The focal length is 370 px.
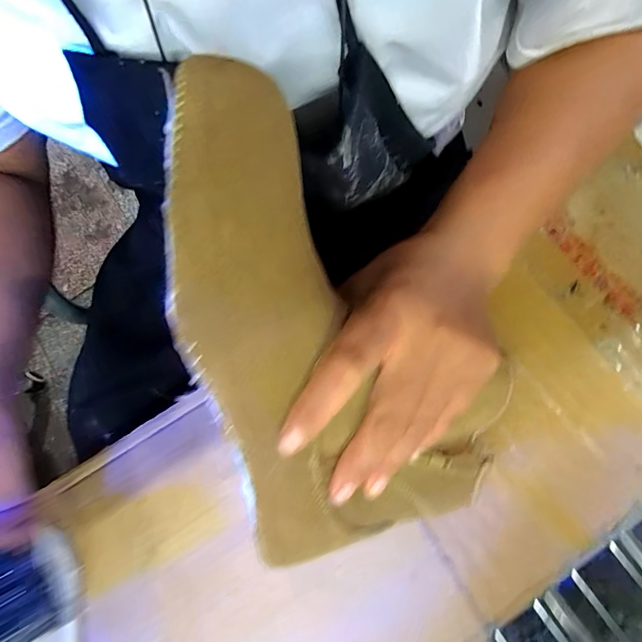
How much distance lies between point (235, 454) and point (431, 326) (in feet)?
0.59

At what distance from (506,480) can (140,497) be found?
10.23 inches

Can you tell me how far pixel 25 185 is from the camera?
0.30m

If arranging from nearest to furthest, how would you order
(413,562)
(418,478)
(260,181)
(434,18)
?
(260,181) < (434,18) < (418,478) < (413,562)

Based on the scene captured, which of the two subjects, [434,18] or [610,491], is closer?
[434,18]

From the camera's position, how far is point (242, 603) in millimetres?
252

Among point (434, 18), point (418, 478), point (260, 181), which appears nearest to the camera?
point (260, 181)

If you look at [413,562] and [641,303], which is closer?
[413,562]

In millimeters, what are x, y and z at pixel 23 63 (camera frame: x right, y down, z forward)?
(-149, -129, 187)

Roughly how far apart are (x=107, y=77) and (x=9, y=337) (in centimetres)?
16.1

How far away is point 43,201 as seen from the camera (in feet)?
1.05

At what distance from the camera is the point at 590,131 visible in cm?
22.1

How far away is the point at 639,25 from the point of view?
20.6 cm

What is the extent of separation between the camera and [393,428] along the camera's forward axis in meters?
0.17

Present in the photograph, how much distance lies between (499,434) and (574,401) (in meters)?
0.06

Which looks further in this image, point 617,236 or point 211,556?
point 617,236

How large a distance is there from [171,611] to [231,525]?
6.7 centimetres

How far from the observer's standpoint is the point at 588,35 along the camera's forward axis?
21.5cm

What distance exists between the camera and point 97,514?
26.7 centimetres

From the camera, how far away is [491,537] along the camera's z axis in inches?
9.91

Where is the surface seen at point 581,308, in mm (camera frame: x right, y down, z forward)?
(200, -9, 287)

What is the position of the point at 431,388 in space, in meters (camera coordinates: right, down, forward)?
(0.052, 0.032, 0.176)

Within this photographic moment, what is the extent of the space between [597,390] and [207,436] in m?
0.28
